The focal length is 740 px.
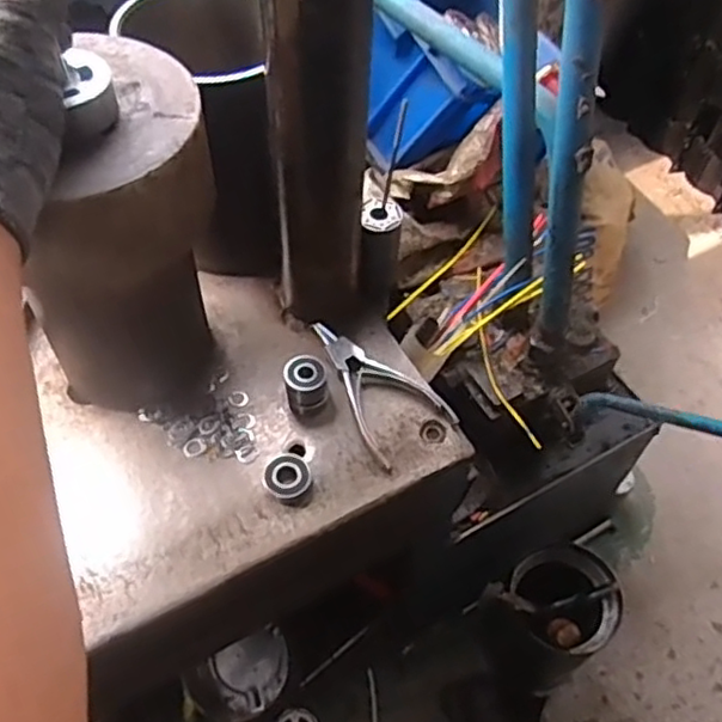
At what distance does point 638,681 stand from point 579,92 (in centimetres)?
69.9

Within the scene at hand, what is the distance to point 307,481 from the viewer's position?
52.0 centimetres

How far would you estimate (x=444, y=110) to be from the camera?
30.52 inches

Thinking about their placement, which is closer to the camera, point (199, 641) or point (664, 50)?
point (199, 641)

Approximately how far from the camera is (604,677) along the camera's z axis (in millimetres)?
867

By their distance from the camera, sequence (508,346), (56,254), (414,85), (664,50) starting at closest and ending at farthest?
(56,254) < (508,346) < (414,85) < (664,50)

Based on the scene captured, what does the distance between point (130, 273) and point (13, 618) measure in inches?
9.69

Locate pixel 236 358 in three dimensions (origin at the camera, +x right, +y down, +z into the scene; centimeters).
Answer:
(-9.8, -0.2, 58.6)

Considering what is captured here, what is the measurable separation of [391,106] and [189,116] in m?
0.45

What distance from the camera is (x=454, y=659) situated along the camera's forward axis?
867 mm

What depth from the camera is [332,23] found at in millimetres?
414

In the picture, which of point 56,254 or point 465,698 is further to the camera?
point 465,698

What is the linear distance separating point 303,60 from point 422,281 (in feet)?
1.23

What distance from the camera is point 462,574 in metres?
0.93

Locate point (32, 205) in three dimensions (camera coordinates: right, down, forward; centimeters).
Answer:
(-14.5, -6.9, 33.5)

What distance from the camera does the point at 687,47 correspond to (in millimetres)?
1354

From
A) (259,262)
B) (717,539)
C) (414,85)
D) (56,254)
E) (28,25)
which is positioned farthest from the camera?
(717,539)

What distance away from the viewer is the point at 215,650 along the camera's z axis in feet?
2.69

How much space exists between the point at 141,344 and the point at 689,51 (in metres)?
1.26

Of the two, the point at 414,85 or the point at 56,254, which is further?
the point at 414,85

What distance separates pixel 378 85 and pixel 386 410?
42.7cm

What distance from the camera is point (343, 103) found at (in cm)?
45.8

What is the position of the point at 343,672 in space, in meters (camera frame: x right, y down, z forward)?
(-0.020, 0.365, 0.849)
